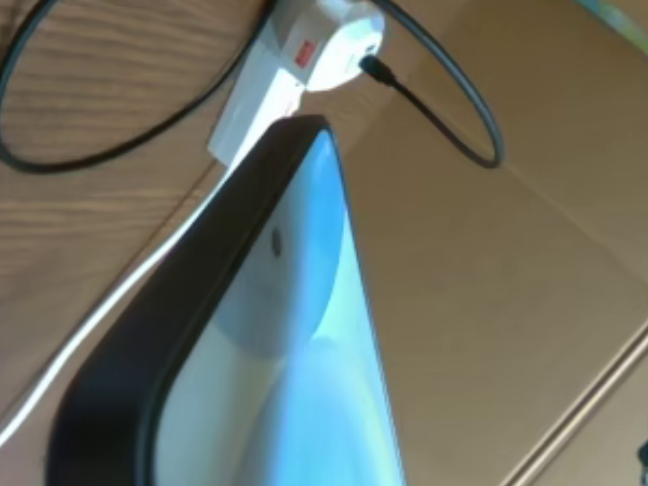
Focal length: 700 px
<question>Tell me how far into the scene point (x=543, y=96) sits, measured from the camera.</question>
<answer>0.826 metres</answer>
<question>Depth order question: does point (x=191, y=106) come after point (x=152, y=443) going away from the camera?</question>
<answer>yes</answer>
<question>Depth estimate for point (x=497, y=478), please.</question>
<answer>0.899 metres</answer>
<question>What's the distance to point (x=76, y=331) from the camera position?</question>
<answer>0.551 metres</answer>
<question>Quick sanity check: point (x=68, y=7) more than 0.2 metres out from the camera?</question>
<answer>yes</answer>
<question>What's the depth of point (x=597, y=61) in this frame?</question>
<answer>0.804 metres</answer>
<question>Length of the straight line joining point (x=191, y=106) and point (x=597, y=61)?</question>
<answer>0.570 metres</answer>
